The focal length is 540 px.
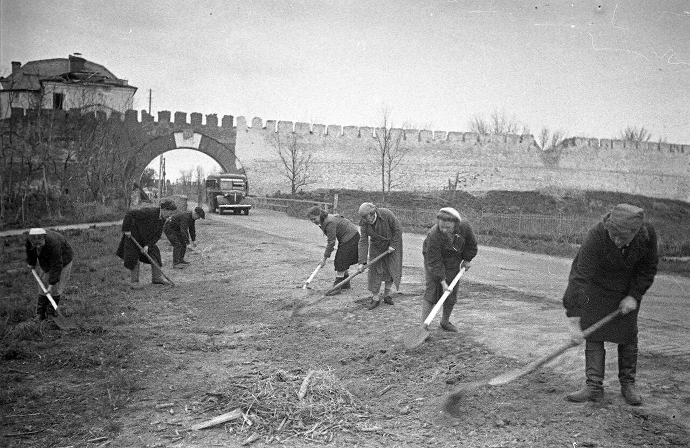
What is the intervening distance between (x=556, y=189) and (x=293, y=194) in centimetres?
1700

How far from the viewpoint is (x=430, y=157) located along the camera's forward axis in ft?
116

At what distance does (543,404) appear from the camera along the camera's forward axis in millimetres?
4266

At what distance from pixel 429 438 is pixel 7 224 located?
19.9 m

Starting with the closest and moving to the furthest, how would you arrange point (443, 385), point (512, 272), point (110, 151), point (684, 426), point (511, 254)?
point (684, 426) → point (443, 385) → point (512, 272) → point (511, 254) → point (110, 151)

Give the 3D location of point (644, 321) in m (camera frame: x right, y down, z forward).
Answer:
(3.64, 1.18, 6.52)

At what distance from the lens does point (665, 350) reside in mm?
5211

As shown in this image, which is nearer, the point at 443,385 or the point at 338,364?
the point at 443,385

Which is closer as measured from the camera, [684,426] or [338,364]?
[684,426]

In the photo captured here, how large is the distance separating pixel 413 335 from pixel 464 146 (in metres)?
31.3

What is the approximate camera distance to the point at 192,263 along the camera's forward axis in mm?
12812

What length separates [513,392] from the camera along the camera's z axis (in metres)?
4.52

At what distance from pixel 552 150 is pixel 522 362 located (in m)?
33.5

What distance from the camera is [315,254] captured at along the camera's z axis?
43.6 feet

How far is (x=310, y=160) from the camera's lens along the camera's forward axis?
3475 centimetres

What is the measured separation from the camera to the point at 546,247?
47.5 ft

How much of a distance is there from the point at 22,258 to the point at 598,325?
14.3m

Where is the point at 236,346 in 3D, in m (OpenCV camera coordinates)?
(-1.35, 1.54, 6.73)

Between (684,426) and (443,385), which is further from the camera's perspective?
(443,385)

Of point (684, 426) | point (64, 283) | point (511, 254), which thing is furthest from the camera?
point (511, 254)

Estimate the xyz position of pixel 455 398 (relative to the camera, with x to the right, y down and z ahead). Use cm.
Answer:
(90, 141, 437)

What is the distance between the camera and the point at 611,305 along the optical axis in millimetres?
4090

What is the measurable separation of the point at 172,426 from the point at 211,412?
1.31ft
